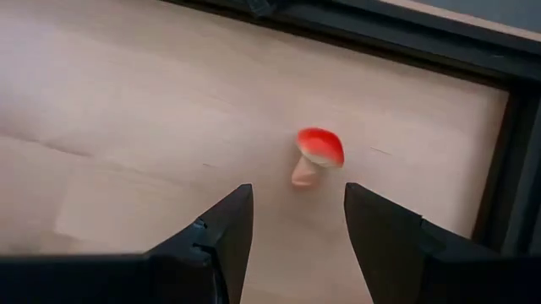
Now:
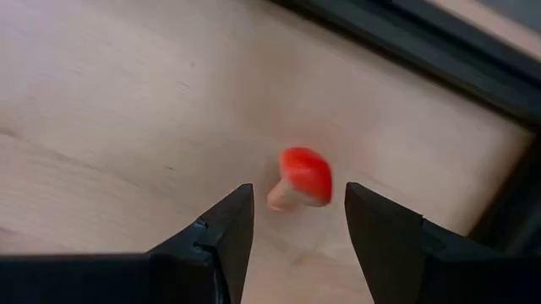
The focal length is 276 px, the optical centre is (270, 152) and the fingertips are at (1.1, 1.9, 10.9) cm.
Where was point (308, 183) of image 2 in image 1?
[323, 153]
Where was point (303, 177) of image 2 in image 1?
[318, 149]
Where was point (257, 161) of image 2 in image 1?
[280, 145]
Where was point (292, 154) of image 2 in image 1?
[307, 131]
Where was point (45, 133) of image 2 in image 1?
[112, 151]
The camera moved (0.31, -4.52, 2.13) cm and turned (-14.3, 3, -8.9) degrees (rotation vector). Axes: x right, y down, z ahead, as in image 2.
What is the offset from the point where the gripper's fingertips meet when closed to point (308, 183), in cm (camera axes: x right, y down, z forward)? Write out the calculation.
Match in image 1: (323, 153)
Lens distortion: small
Without the rotation = (323, 153) rotated by (14.3, -3, 8.9) degrees = (314, 91)
Parallax in y = 91 − 183 = -92 px
Pixels from centre = 91 − 152 = -61 px
Depth = (focal length × move down − pixels from centre × move ahead) / parallax = (276 × (-4.52) − (-61) × 2.13) / (-92) = (-1247.52 − (-129.93)) / (-92) = -1117.59 / (-92) = 12.1 cm
Right of the camera = (x − centre x) × depth / focal length = (308 − 270) × 12.1 / 276 = 1.7 cm
Down from the camera = (y − centre y) × depth / focal length = (183 − 152) × 12.1 / 276 = 1.4 cm
Offset = (right, down, depth) − fingertips = (1.7, 1.4, 12.1) − (1.1, 1.9, 10.9) = (0.6, -0.5, 1.2) cm
Is that point where the fingertips would close? maybe
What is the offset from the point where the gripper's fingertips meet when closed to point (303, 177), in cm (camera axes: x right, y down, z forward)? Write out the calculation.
Match in image 1: (318, 149)
Lens distortion: small
Without the rotation = (318, 149) rotated by (14.3, -3, 8.9) degrees = (310, 86)
Parallax in y = 86 − 177 = -91 px
Pixels from centre = 86 − 152 = -66 px
Depth = (focal length × move down − pixels from centre × move ahead) / parallax = (276 × (-4.52) − (-66) × 2.13) / (-91) = (-1247.52 − (-140.58)) / (-91) = -1106.94 / (-91) = 12.2 cm
Right of the camera = (x − centre x) × depth / focal length = (303 − 270) × 12.2 / 276 = 1.5 cm
Down from the camera = (y − centre y) × depth / focal length = (177 − 152) × 12.2 / 276 = 1.1 cm
Offset = (right, down, depth) − fingertips = (1.5, 1.1, 12.2) − (1.1, 1.9, 10.9) = (0.4, -0.8, 1.3) cm
Is that point where the fingertips would close? maybe
